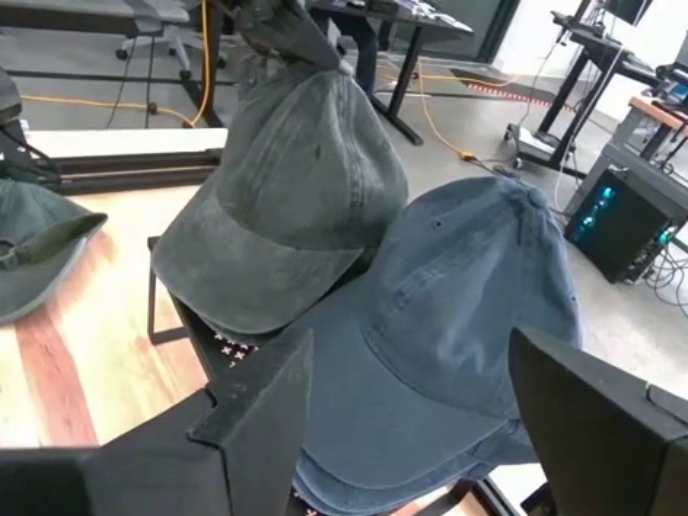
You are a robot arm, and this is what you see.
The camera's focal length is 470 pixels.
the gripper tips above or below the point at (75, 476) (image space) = Above
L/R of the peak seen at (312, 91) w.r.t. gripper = Left
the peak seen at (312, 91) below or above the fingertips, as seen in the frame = Above
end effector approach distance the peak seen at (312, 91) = 291 mm
